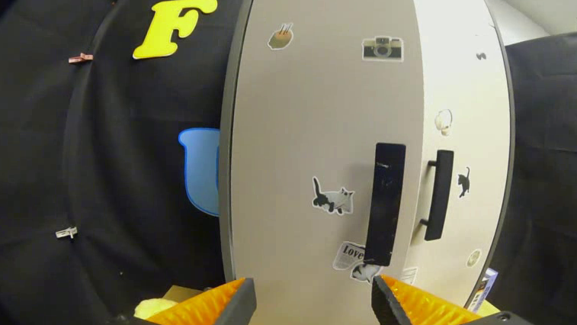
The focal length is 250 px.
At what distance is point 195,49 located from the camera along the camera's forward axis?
73.8 centimetres

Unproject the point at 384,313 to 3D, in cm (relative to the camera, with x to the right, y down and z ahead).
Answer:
(5.0, 9.4, 10.1)

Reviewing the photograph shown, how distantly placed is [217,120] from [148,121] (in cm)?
25.4

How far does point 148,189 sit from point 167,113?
0.977ft

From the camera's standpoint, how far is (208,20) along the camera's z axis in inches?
28.89

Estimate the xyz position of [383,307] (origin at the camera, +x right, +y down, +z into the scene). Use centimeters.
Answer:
(5.1, 9.2, 10.5)

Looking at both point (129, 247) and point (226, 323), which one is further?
point (129, 247)

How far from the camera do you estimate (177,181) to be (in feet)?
2.475

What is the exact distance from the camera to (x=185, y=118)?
2.457ft

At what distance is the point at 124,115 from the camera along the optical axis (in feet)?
2.327

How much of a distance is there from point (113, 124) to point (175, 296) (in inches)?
28.52

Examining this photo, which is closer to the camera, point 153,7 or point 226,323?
point 226,323

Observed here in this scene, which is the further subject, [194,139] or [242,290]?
[194,139]

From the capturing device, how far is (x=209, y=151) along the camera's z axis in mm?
765

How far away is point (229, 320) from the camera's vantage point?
96mm

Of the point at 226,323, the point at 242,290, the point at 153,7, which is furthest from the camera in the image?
the point at 153,7

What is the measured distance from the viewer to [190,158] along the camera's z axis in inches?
29.84

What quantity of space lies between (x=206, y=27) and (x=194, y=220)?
2.552 ft

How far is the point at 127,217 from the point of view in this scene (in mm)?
717

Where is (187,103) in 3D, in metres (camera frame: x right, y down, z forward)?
(-0.340, -0.223, 0.747)

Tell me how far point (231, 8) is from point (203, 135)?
566 mm

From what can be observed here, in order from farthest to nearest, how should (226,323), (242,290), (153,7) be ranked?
(153,7) > (242,290) > (226,323)

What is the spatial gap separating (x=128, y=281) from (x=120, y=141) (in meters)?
0.614
